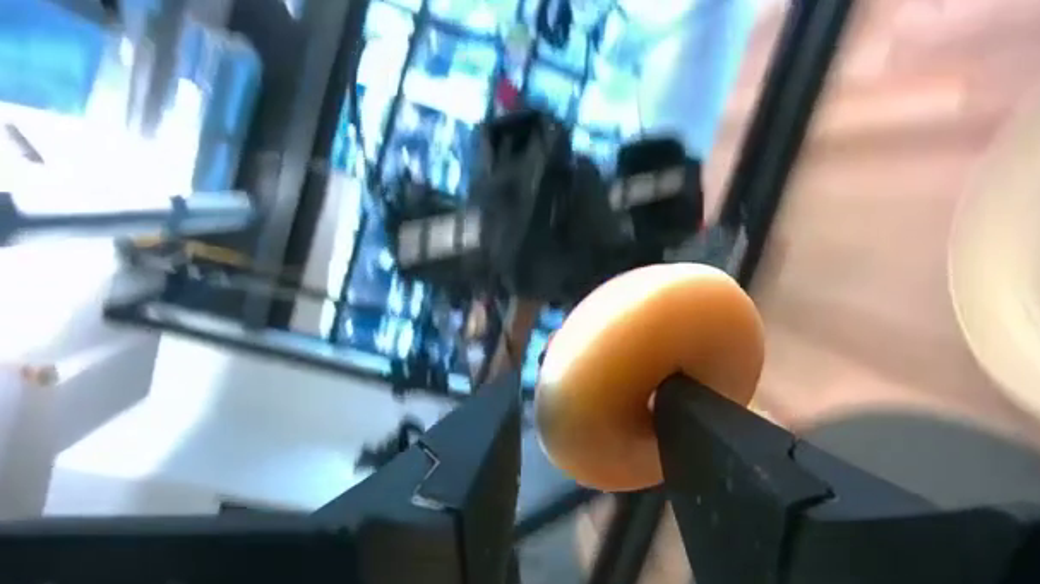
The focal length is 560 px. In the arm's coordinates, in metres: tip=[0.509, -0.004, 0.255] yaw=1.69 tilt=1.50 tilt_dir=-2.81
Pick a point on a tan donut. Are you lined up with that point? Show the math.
Tan donut: pixel (646, 374)
Going straight down, the gripper lands at: (599, 398)
Error right in the picture ≈ 0.012 m
Error up in the picture ≈ -0.004 m
Picture right, in the arm's axes = (cos(yaw), sin(yaw)) = (cos(1.69), sin(1.69)) = (-0.119, 0.993)
Picture up, in the arm's axes = (-sin(yaw), cos(yaw)) = (-0.993, -0.119)
Move = error right × picture right + error up × picture up = 0.012 × (-0.119, 0.993) + (-0.004) × (-0.993, -0.119) = (0.003, 0.012) m
New position = tip + move = (0.509, -0.004) + (0.003, 0.012) = (0.512, 0.008) m
Distance to move = √(0.003² + 0.012²) = 0.012 m
Lined up (within 0.02 m)? 0.012 < 0.02, so yes
